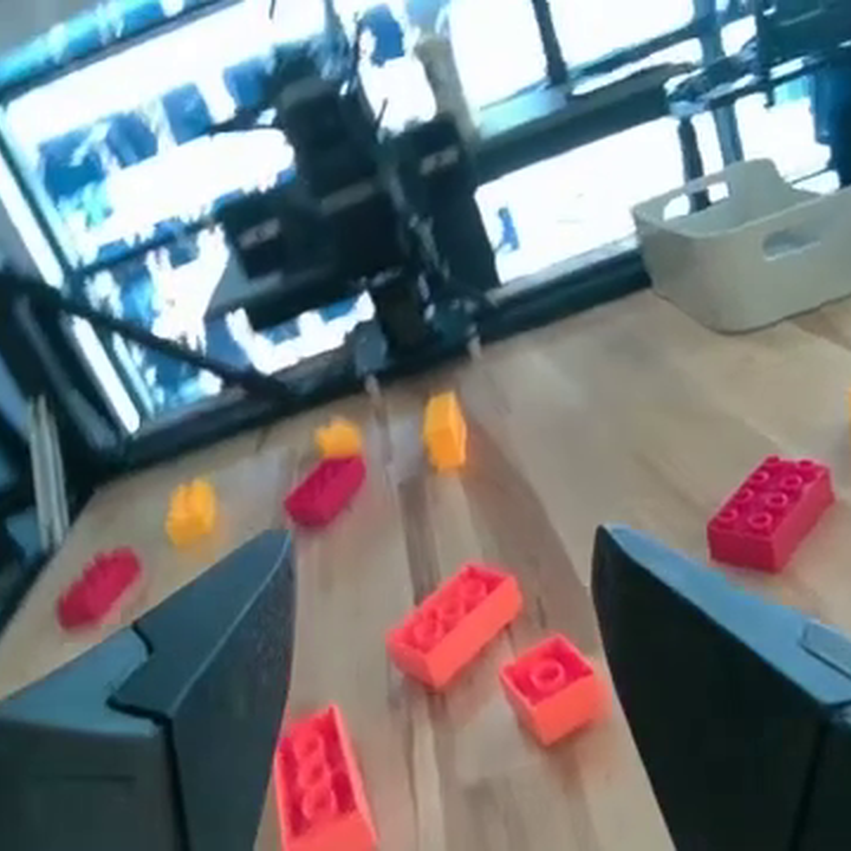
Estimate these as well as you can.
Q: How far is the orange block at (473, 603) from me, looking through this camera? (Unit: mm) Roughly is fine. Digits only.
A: 371
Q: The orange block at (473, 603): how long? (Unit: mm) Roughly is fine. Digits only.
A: 68
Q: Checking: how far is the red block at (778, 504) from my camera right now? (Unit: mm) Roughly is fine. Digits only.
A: 352
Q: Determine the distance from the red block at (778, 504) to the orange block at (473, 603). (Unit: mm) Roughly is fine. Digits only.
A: 149
